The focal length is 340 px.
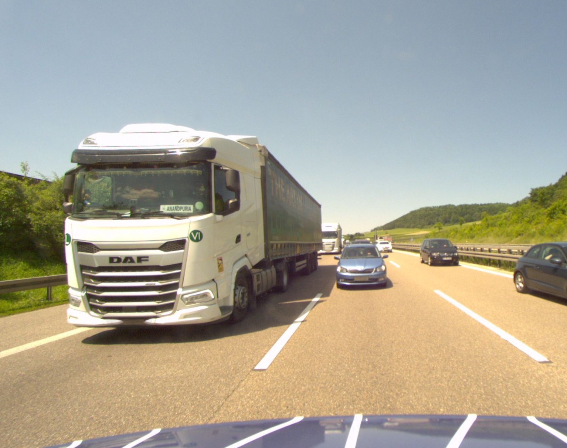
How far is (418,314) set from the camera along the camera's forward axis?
693 cm

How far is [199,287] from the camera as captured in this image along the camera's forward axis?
18.6 ft

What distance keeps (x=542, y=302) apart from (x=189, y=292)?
7981mm

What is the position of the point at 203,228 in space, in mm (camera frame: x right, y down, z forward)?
(-1183, 90, 5765)

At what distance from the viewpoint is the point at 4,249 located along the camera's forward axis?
49.4 feet

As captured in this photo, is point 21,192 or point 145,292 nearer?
point 145,292

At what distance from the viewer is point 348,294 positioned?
1035 cm

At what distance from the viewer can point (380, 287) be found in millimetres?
10312

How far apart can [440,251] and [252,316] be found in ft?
45.2

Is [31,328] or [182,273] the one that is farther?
[31,328]

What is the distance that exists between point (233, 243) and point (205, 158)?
1.61 metres

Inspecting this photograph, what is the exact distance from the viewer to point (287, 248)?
10.9m

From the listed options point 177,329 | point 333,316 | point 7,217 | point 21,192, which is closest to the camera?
point 177,329

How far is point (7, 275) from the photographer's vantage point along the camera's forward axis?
45.8ft

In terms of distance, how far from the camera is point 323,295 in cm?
1038

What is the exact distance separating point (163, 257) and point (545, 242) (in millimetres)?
57513

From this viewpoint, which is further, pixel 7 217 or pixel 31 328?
pixel 7 217

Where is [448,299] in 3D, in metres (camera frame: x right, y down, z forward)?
(4.54, 2.07, 8.43)

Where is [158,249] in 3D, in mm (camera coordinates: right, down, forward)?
(-1816, 414, 5697)

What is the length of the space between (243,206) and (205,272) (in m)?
1.98

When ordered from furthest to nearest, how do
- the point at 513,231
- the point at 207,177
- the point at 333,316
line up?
1. the point at 513,231
2. the point at 333,316
3. the point at 207,177

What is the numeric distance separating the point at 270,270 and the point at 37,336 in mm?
5187

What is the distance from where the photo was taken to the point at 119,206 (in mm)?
7559
